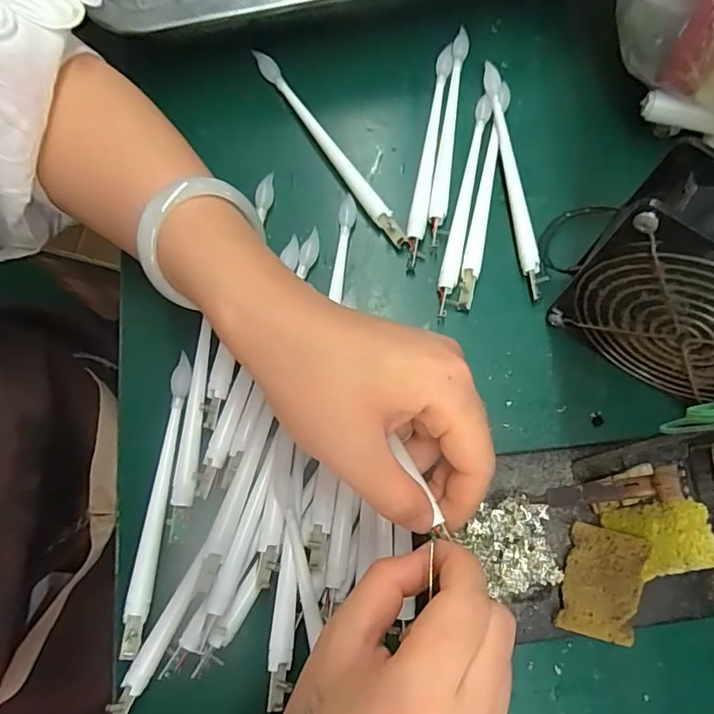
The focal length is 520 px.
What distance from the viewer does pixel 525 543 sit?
0.848ft

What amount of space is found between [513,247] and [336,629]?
0.244m

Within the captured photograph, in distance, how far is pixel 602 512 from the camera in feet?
0.864

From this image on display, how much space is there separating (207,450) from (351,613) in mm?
133

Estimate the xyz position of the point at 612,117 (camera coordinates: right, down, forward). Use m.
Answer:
(0.171, -0.156, 0.349)

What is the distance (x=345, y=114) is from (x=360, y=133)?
0.056 ft

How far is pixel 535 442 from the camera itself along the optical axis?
0.290 meters

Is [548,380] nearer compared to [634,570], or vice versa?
[634,570]

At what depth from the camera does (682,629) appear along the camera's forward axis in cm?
25.3

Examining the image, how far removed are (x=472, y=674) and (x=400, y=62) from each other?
14.44 inches

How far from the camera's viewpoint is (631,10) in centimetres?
31.1

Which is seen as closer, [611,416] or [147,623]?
[147,623]

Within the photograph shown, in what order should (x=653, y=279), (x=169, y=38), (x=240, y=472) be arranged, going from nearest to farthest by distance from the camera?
(x=653, y=279) < (x=240, y=472) < (x=169, y=38)

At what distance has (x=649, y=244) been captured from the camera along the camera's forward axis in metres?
0.214

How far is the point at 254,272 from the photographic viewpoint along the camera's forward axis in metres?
0.221

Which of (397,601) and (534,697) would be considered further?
(534,697)

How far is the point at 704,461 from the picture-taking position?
0.156m

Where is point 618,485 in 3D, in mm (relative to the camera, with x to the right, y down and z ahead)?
(97, 48, 179)

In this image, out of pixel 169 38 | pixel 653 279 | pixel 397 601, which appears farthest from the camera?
pixel 169 38

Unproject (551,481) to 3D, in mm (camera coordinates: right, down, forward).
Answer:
(110, 71, 274)

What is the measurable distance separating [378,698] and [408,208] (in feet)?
0.894

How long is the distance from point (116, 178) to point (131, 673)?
0.236 m

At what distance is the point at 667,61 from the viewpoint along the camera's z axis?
295mm
